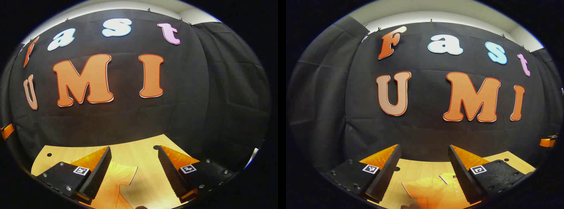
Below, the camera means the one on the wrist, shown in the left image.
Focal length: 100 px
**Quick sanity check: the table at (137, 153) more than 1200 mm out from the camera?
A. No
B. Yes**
A

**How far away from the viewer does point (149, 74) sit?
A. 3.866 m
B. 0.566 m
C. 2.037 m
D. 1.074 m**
B

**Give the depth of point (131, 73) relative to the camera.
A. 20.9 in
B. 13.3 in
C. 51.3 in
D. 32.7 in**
A

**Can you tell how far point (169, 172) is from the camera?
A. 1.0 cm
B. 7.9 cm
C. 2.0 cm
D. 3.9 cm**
B

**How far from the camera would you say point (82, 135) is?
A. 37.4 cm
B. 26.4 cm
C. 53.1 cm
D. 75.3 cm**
C

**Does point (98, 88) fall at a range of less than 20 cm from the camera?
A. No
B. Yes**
A

